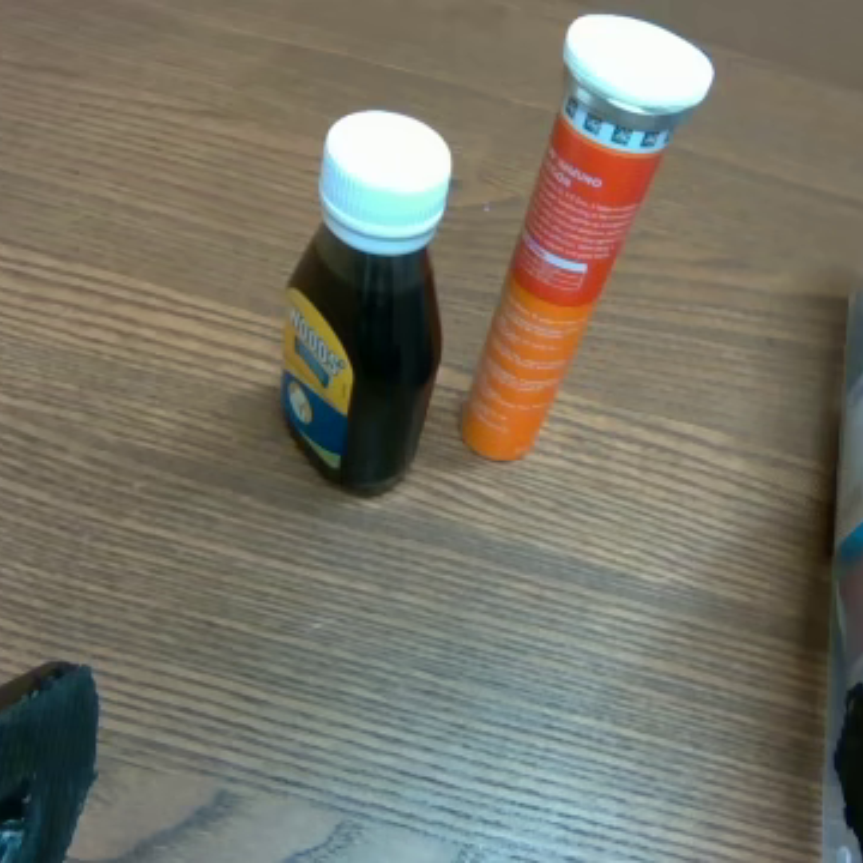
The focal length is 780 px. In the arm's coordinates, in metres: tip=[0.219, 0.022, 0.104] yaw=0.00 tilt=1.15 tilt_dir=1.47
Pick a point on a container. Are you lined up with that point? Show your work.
Container: pixel (641, 73)
Where the gripper would land if lowered vertically: below the image
Offset right in the image ≈ 0.035 m
Offset up in the image ≈ 0.134 m
Image right, in the arm's axes = (cos(yaw), sin(yaw)) = (cos(0.00), sin(0.00)) = (1.000, 0.000)
Image up, in the arm's axes = (-sin(yaw), cos(yaw)) = (0.000, 1.000)
Move = offset right × image right + offset up × image up = 0.035 × (1.000, 0.000) + 0.134 × (0.000, 1.000) = (0.035, 0.134) m
Goal = tip + move = (0.219, 0.022) + (0.035, 0.134) = (0.254, 0.156) m
Length of the move = √(0.035² + 0.134²) = 0.138 m
Lined up (within 0.02 m)? 0.138 ≥ 0.02, so no
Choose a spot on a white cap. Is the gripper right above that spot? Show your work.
White cap: pixel (384, 176)
Where the gripper would land if lowered vertically: below the image
Offset right in the image ≈ -0.016 m
Offset up in the image ≈ 0.119 m
Image right, in the arm's axes = (cos(yaw), sin(yaw)) = (cos(0.00), sin(0.00)) = (1.000, 0.000)
Image up, in the arm's axes = (-sin(yaw), cos(yaw)) = (0.000, 1.000)
Move = offset right × image right + offset up × image up = -0.016 × (1.000, 0.000) + 0.119 × (0.000, 1.000) = (-0.016, 0.119) m
Goal = tip + move = (0.219, 0.022) + (-0.016, 0.119) = (0.203, 0.141) m
Length of the move = √((-0.016)² + 0.119²) = 0.120 m
Lined up (within 0.02 m)? 0.120 ≥ 0.02, so no
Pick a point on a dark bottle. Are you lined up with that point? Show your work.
Dark bottle: pixel (363, 322)
Where the gripper would land if lowered vertically: below the image
Offset right in the image ≈ -0.016 m
Offset up in the image ≈ 0.114 m
Image right, in the arm's axes = (cos(yaw), sin(yaw)) = (cos(0.00), sin(0.00)) = (1.000, 0.000)
Image up, in the arm's axes = (-sin(yaw), cos(yaw)) = (0.000, 1.000)
Move = offset right × image right + offset up × image up = -0.016 × (1.000, 0.000) + 0.114 × (0.000, 1.000) = (-0.016, 0.114) m
Goal = tip + move = (0.219, 0.022) + (-0.016, 0.114) = (0.203, 0.136) m
Length of the move = √((-0.016)² + 0.114²) = 0.115 m
Lined up (within 0.02 m)? 0.115 ≥ 0.02, so no
